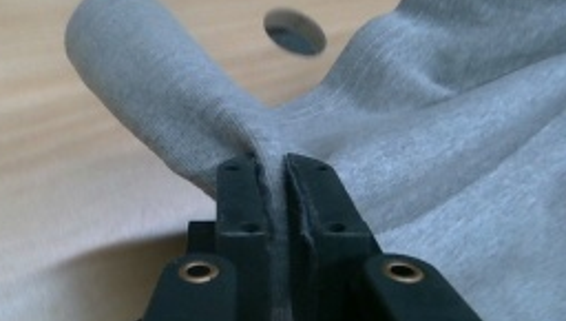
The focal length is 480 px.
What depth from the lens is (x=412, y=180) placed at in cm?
14.8

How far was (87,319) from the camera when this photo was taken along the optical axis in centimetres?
19.2

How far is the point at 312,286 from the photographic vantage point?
81 millimetres

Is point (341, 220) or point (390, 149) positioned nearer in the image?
point (341, 220)

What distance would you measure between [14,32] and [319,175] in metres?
0.239

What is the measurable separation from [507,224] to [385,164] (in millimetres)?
63

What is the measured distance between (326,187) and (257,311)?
0.095 feet

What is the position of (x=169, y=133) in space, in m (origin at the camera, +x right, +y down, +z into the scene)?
(-0.028, -0.007, 0.117)

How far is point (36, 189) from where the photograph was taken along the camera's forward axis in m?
0.213

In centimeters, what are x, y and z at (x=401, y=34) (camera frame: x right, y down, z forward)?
(4.9, -5.3, 20.9)

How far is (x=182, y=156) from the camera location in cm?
11.8

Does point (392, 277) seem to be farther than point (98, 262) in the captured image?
No

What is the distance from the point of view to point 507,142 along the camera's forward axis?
0.584ft

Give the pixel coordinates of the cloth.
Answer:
[372, 125]

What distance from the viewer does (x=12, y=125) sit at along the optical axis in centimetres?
22.7

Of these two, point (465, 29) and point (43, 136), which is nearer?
point (465, 29)

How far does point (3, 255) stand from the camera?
0.629 ft

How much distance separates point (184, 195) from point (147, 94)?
5.26 inches
